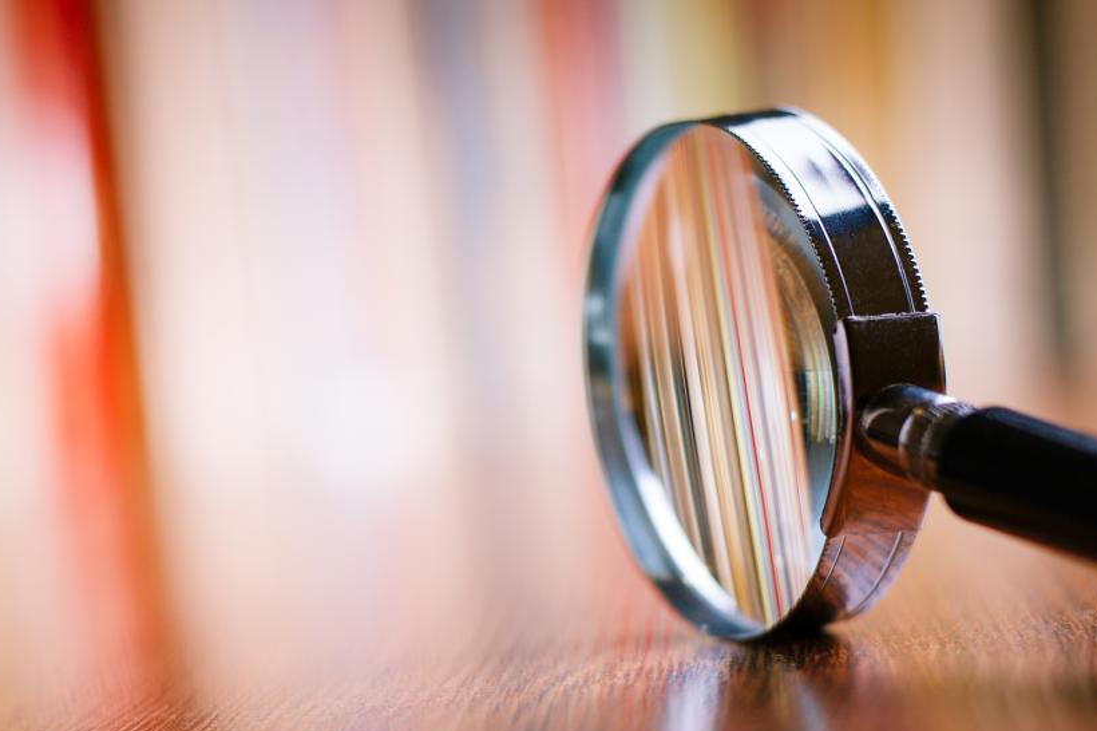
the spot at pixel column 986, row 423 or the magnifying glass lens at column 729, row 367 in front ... The spot at pixel column 986, row 423.
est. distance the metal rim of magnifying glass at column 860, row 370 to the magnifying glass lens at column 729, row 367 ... 3.1 cm.
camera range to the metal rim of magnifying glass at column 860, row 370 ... 23.0 cm.
